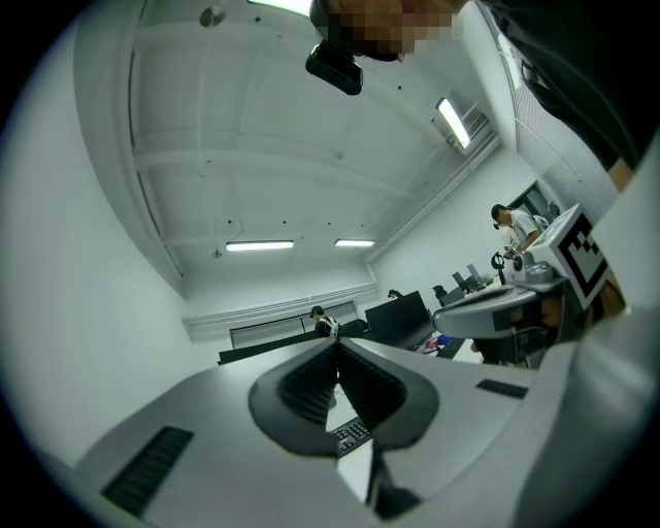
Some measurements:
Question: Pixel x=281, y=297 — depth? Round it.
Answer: Looks like 371 centimeters.

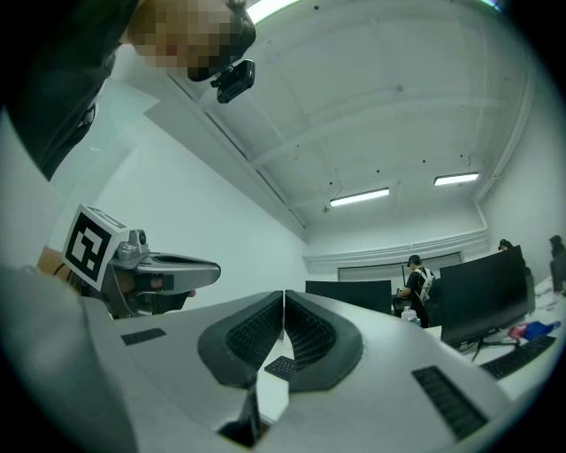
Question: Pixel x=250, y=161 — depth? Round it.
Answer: Looks like 261 centimeters.

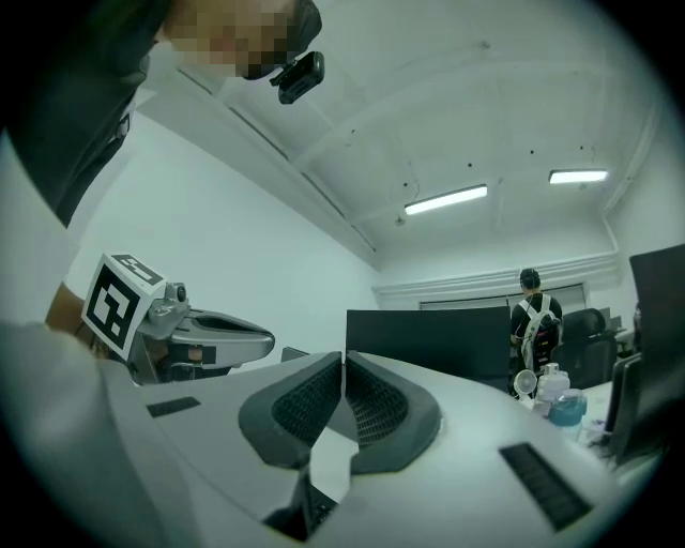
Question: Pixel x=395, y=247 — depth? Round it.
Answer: Looks like 383 centimeters.

